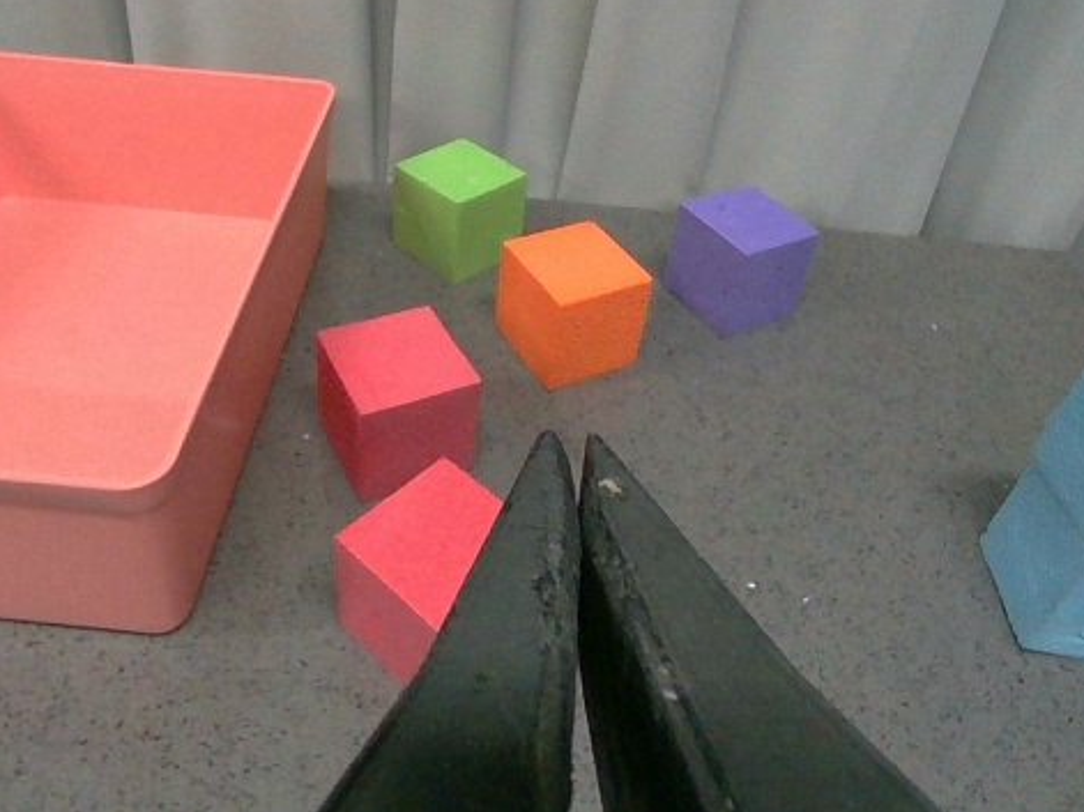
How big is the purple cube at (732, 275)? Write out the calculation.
Physical size ≈ 9.4 cm
Opposite edges: (715, 331), (761, 188)
Size in the image = √((761 − 715)² + (331 − 188)²) = 150 px
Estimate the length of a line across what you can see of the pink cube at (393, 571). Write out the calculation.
Physical size ≈ 7.8 cm
Opposite edges: (359, 641), (449, 462)
Size in the image = √((449 − 359)² + (641 − 462)²) = 200 px
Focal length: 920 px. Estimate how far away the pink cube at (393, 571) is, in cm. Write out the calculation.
Depth = focal length × physical size / size in the image = 920 × 7.8 / 200 = 35.9 cm
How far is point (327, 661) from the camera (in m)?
0.36
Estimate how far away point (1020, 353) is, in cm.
56.6
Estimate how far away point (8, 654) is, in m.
0.35
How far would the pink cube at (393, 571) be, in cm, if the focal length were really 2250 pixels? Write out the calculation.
Depth = focal length × physical size / size in the image = 2250 × 7.8 / 200 = 87.8 cm
